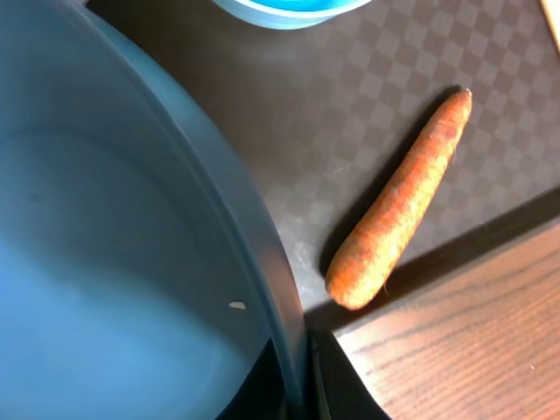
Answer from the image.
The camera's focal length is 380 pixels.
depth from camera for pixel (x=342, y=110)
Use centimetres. approximately 20.1 centimetres
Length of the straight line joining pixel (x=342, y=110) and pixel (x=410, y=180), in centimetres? approximately 5.1 centimetres
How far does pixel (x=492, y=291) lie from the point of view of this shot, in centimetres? approximately 22.9 centimetres
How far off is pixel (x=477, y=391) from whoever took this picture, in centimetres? approximately 23.3 centimetres
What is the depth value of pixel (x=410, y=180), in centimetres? approximately 19.2 centimetres
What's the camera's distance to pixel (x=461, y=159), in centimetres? approximately 21.4 centimetres
